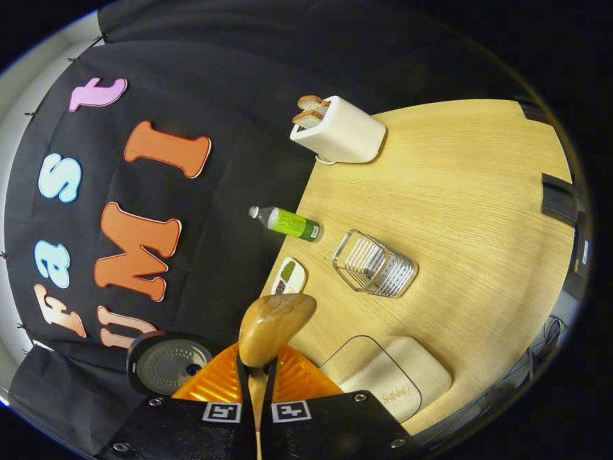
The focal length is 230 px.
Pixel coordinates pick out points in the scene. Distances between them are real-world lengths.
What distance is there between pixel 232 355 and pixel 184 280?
0.712 meters

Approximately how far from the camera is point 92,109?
0.385m

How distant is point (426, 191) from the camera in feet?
1.146

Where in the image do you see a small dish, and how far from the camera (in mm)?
[287,276], 664 mm

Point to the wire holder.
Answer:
(376, 264)

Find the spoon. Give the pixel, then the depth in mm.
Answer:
(271, 328), 95 mm

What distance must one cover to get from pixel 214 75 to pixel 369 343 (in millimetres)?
956

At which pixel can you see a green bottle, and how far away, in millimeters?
(287, 222), 532 millimeters

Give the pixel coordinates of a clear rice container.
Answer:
(387, 377)

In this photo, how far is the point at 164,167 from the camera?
0.578 metres

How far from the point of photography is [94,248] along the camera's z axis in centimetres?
50.5

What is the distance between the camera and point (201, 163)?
2.060 ft

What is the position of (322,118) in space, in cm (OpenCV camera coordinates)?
(4.7, -25.9, 40.7)

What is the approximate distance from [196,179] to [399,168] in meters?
0.590

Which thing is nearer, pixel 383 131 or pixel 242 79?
pixel 383 131

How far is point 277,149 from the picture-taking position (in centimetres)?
71.7

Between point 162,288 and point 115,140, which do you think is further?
point 162,288

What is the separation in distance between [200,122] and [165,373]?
820 millimetres

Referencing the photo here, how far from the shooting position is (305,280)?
0.594 meters

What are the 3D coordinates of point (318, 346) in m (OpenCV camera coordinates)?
(0.043, 0.301, 0.451)

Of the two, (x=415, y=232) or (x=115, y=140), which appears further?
(x=115, y=140)

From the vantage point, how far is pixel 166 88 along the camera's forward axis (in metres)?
0.494

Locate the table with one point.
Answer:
(474, 188)
